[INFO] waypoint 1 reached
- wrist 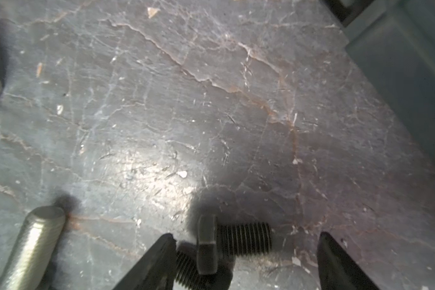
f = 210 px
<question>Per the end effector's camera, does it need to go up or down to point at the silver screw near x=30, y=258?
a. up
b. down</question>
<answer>b.</answer>
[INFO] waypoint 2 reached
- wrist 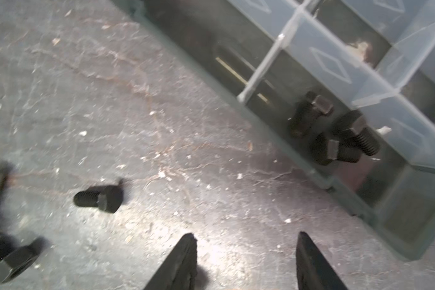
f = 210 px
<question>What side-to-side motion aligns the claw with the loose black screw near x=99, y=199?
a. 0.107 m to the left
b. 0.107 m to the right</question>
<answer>a.</answer>
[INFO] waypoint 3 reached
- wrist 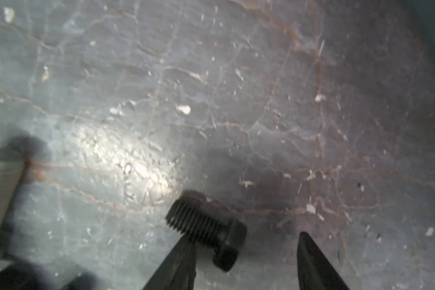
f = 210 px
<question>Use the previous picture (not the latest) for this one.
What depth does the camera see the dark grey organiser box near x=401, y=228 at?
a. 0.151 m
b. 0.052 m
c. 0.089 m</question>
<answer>a.</answer>
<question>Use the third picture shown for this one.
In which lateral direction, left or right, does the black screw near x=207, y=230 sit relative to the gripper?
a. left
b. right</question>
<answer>a.</answer>
